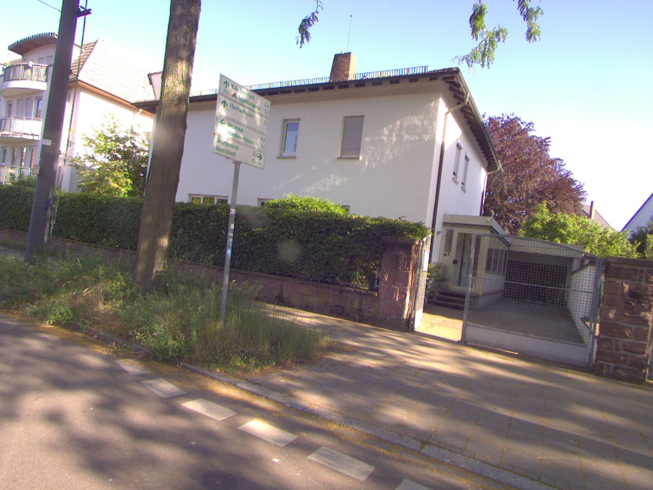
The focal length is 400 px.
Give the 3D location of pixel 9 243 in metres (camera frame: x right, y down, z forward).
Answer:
(-12.19, -0.03, 15.80)

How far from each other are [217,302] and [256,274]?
3.84m

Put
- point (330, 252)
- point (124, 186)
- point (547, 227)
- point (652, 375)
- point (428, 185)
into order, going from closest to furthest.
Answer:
point (652, 375) → point (330, 252) → point (428, 185) → point (124, 186) → point (547, 227)

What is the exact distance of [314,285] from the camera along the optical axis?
8848mm

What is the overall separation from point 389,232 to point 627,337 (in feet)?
13.9

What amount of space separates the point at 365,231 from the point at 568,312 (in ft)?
43.1

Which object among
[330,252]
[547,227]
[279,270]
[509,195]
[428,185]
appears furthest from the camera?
[509,195]

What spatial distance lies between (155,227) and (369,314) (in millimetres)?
4287

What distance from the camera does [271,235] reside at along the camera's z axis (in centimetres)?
943

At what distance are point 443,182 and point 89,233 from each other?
1197cm

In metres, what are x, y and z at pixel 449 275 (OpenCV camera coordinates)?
(4.99, 1.18, 16.25)

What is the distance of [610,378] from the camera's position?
6.06 meters

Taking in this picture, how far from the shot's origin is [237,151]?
5692 millimetres

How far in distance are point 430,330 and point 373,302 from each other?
1458mm

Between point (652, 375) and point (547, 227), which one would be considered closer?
point (652, 375)

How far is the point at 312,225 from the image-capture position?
8.96 meters

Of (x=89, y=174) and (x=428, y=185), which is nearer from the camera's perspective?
(x=428, y=185)

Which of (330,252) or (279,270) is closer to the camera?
(330,252)

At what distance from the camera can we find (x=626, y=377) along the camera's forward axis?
5.99 metres

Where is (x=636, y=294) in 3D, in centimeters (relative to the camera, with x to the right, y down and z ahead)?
(474, 73, 602)

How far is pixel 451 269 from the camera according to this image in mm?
14462

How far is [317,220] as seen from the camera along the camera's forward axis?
889cm

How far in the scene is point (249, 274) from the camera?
9.79 meters
